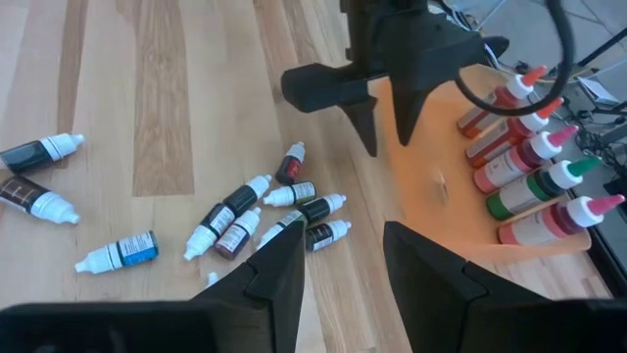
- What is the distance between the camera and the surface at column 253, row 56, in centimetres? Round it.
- Its depth is about 37 cm.
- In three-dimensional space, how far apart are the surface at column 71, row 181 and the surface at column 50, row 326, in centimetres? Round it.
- They're about 25 cm apart.
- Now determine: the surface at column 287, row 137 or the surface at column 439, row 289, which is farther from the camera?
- The surface at column 287, row 137 sits farther back.
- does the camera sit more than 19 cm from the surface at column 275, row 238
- No.
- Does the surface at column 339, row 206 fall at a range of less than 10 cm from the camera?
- No.
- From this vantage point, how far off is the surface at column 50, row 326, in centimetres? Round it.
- The depth is 4 cm.
